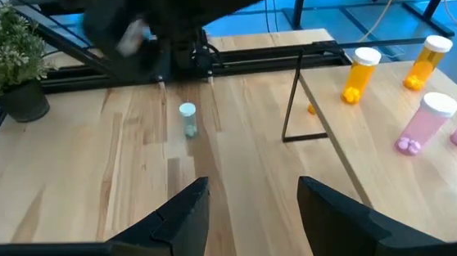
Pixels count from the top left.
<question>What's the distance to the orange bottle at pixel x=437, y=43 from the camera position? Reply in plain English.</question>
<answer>Measured from the camera, the orange bottle at pixel x=437, y=43 is 29.7 cm away.</answer>
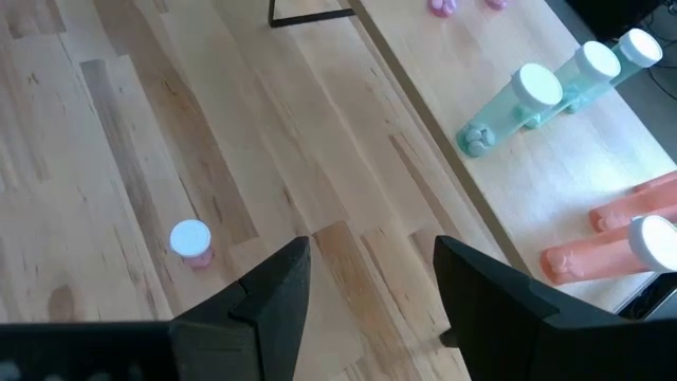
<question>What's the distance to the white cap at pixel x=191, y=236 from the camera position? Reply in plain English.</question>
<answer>Measured from the camera, the white cap at pixel x=191, y=236 is 24.0 cm away.</answer>
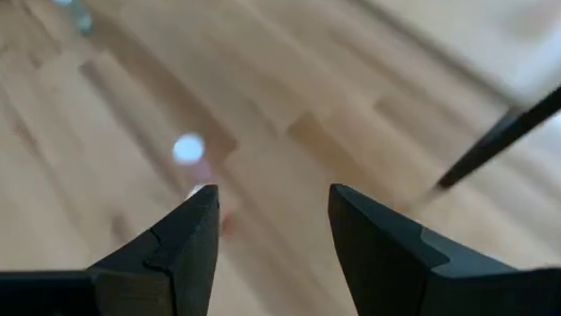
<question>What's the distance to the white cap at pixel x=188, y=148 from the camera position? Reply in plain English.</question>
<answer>Measured from the camera, the white cap at pixel x=188, y=148 is 31.5 cm away.</answer>
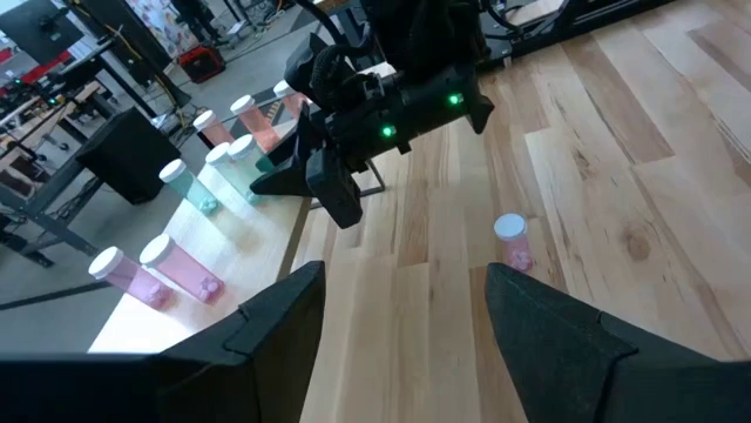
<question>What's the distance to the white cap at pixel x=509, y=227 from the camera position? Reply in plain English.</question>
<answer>Measured from the camera, the white cap at pixel x=509, y=227 is 33.5 cm away.</answer>
